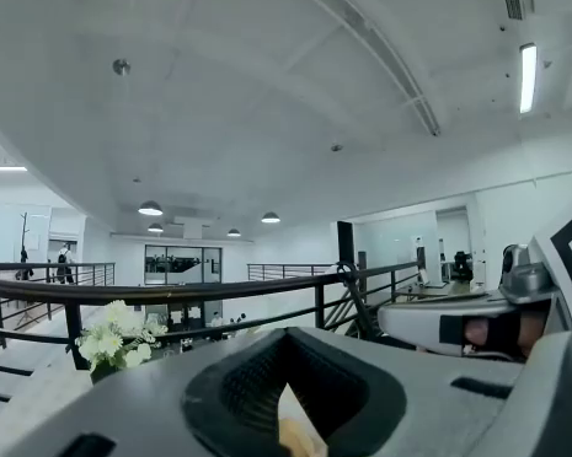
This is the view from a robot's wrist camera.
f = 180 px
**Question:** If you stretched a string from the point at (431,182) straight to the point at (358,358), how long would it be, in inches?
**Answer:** Just about 167 in.

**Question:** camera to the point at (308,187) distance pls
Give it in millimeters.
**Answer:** 5123 mm or so.

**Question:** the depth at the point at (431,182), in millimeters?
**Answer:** Estimated at 3083 mm.

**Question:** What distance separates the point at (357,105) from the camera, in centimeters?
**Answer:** 273 cm.

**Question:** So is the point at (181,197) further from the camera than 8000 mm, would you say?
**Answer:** No

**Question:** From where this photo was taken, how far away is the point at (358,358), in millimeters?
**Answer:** It's 67 mm away.

